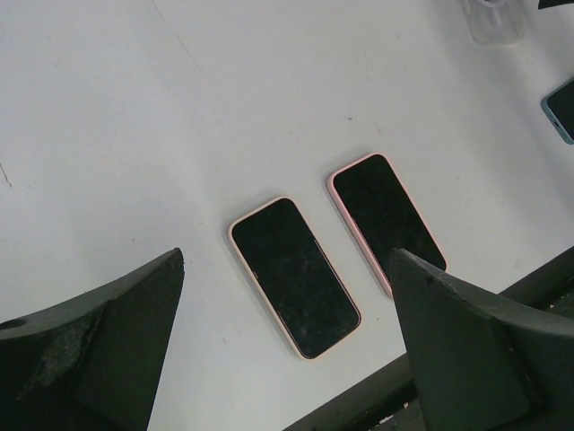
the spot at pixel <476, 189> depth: 408 millimetres
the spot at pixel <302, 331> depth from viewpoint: 325 millimetres
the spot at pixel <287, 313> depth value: 325 millimetres
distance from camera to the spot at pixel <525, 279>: 402 millimetres
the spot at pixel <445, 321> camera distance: 98 millimetres
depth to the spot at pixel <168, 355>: 307 millimetres
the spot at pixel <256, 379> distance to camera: 319 millimetres
